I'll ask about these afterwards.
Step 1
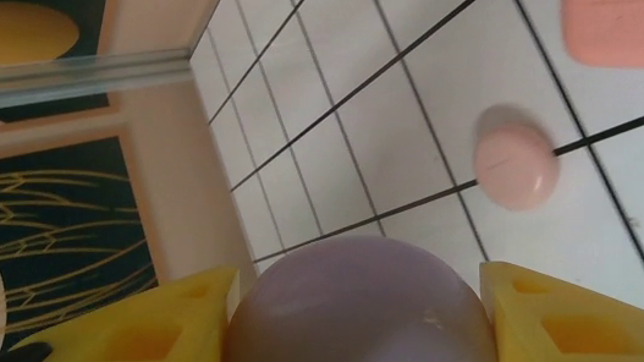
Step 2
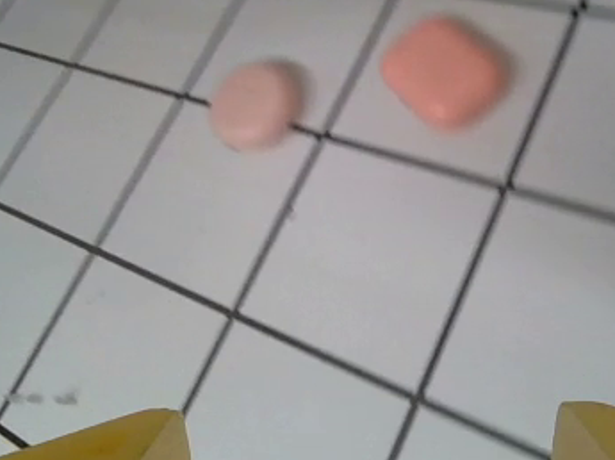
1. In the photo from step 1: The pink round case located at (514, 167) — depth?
~10.3 in
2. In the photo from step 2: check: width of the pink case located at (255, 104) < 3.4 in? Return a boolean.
True
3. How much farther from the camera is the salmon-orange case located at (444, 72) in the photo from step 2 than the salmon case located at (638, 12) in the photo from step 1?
5.3 in
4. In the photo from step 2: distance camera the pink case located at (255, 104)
~14.3 in
